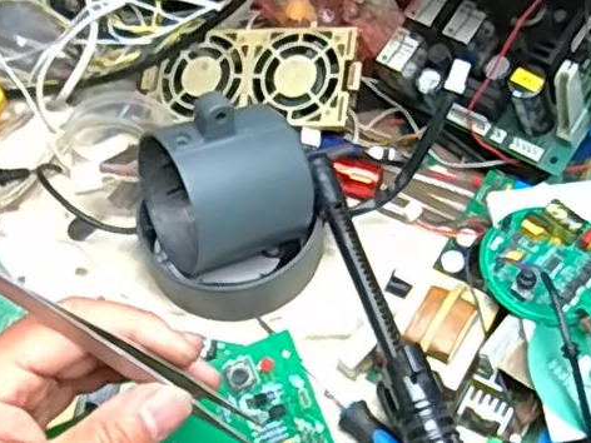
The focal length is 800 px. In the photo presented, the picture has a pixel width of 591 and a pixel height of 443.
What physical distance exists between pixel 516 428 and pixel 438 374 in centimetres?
5.2

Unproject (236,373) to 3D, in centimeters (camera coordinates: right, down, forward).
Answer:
(-2.6, 6.7, 35.0)

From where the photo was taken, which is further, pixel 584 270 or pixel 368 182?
pixel 368 182

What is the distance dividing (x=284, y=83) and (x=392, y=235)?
0.117m

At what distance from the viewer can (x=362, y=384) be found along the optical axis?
1.468ft

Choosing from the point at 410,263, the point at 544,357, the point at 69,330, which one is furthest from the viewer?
the point at 410,263

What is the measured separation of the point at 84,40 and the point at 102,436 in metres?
0.327

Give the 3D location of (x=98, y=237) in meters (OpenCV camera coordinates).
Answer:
(-0.124, 0.010, 0.507)

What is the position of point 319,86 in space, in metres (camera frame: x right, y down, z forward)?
(0.015, -0.083, 0.491)

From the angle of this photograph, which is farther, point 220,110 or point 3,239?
point 3,239

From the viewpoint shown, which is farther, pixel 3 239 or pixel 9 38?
pixel 9 38

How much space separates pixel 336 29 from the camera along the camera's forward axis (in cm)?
49.8

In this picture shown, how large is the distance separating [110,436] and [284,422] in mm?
95

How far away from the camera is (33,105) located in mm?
532

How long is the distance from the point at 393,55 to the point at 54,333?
11.15 inches

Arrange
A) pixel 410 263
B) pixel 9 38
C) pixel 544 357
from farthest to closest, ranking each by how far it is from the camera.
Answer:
pixel 9 38
pixel 410 263
pixel 544 357

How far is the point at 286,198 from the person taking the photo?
436 millimetres

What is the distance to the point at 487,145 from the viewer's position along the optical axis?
0.494m

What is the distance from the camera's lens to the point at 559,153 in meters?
0.467

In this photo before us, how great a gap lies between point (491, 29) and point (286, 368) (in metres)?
0.249

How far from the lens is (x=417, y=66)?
48.8cm

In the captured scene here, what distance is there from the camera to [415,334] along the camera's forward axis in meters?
0.418

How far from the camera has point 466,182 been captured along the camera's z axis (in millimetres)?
524
